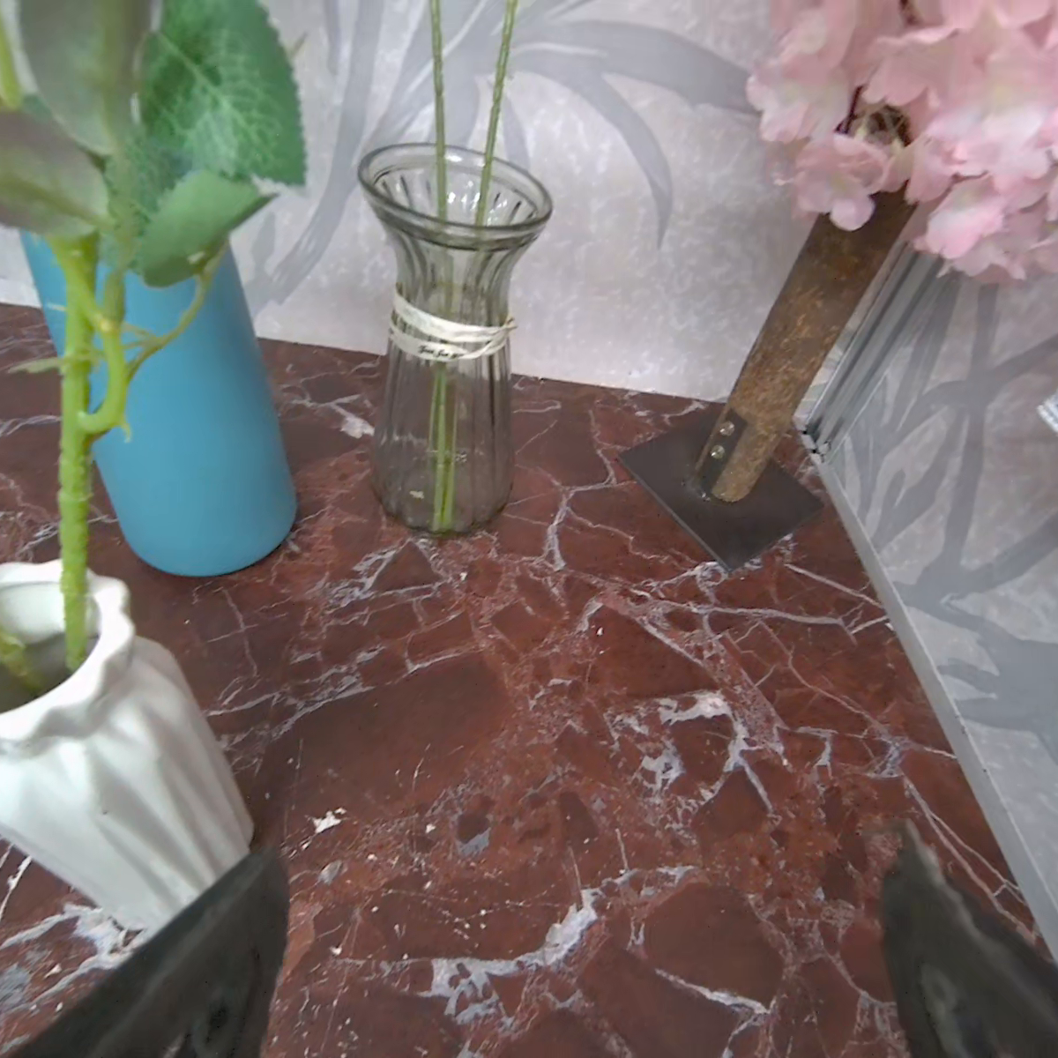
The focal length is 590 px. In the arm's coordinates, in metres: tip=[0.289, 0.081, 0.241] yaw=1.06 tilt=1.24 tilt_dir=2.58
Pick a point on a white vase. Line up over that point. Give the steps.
White vase: at (98, 773)
Where the gripper would land: (492, 1054)
Gap right in the image ≈ -0.128 m
Gap up in the image ≈ 0.043 m
Image right, in the arm's axes = (cos(yaw), sin(yaw)) = (cos(1.06), sin(1.06)) = (0.489, 0.872)
Image up, in the arm's axes = (-sin(yaw), cos(yaw)) = (-0.872, 0.489)
Move = gap right * image right + gap up * image up = -0.128 * (0.489, 0.872) + 0.043 * (-0.872, 0.489) = (-0.100, -0.091) m
Goal = tip + move = (0.289, 0.081) + (-0.100, -0.091) = (0.189, -0.010) m
Length of the move = sqrt((-0.100)^2 + (-0.091)^2) = 0.135 m
Lined up already (within 0.02 m)? 0.135 >= 0.02, so no
